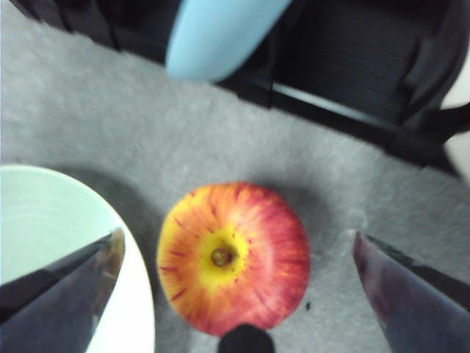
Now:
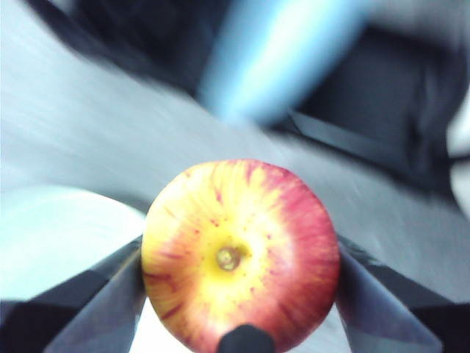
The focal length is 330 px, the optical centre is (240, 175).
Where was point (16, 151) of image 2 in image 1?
out of view
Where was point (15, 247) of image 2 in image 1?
out of view
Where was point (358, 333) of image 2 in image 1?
on the gripper
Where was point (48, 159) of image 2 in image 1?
out of view
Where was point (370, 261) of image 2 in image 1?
on the gripper
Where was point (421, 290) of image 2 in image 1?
on the gripper
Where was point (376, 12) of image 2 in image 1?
out of view
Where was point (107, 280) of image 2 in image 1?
on the gripper
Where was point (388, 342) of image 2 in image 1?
on the gripper
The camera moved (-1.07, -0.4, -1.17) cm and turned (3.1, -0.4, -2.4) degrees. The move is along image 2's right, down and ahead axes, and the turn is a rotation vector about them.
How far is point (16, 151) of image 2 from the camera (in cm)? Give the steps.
Match in image 1: out of view, so can't triangulate
Depth: about 27.9 cm
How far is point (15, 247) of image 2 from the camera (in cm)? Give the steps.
Match in image 1: out of view, so can't triangulate
Depth: about 25.1 cm
